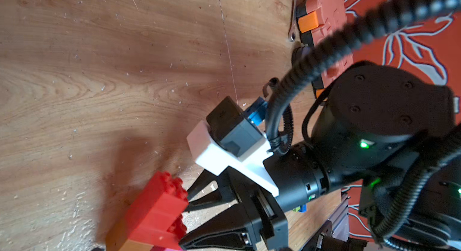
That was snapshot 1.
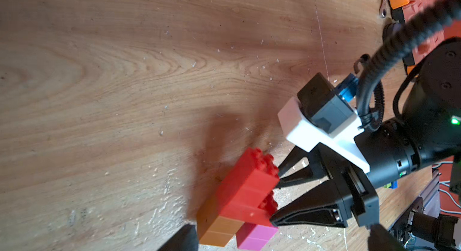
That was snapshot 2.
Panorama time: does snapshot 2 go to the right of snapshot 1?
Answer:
No
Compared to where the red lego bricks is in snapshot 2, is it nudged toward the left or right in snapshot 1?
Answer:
Left
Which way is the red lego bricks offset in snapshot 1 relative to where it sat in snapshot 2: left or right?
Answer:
Left
